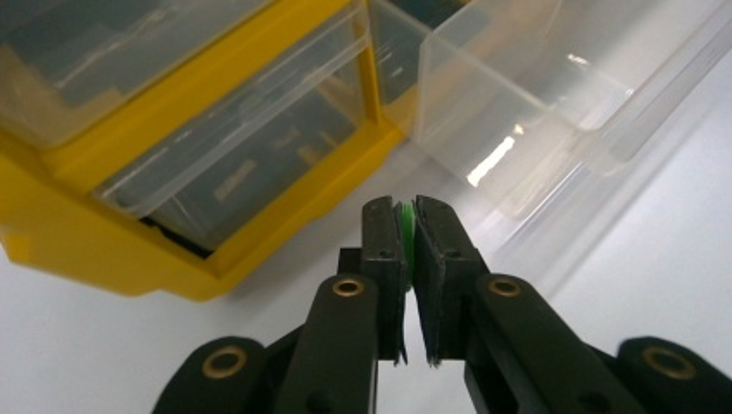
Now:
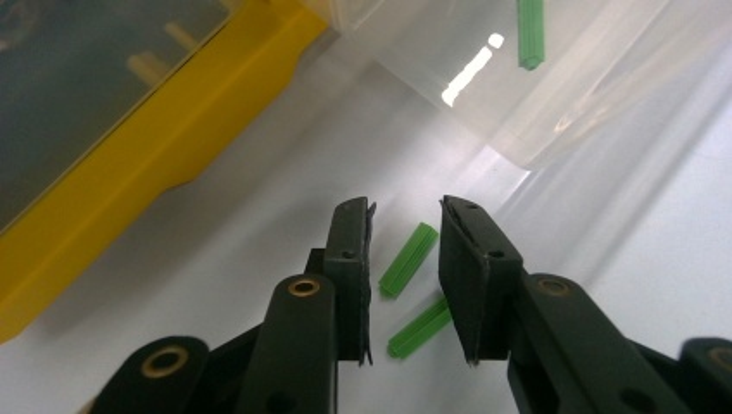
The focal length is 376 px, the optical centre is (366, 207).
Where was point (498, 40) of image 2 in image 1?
[504, 149]
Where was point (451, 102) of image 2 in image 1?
[475, 183]
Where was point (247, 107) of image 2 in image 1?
[358, 178]
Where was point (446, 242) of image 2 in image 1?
on the gripper
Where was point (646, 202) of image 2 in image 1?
[591, 248]
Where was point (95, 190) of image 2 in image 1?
[281, 215]
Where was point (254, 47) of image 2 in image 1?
[368, 147]
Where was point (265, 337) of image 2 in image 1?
on the gripper
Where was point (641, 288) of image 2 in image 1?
[586, 297]
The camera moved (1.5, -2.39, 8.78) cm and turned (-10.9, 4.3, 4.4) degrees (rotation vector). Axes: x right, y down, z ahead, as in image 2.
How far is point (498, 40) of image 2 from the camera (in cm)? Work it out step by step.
Same point in image 1: (504, 149)
Lens distortion: small
Corrected for the turn = (504, 149) rotated by (10.9, -4.3, -4.4) degrees = (471, 65)
Parallax in x = 471 − 498 = -27 px
Pixels from centre = 471 − 366 = 105 px
Depth = (focal length × move right − pixels from centre × move ahead) / parallax = (376 × 1.5 − 105 × 8.78) / (-27) = (564 − 921.9) / (-27) = -357.9 / (-27) = 13.3 cm
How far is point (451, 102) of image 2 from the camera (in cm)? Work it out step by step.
Same point in image 1: (475, 183)
Lens distortion: small
Corrected for the turn = (475, 183) rotated by (10.9, -4.3, -4.4) degrees = (443, 103)
Parallax in x = 443 − 451 = -8 px, too small to triangulate
Depth ≈ 12.9 cm
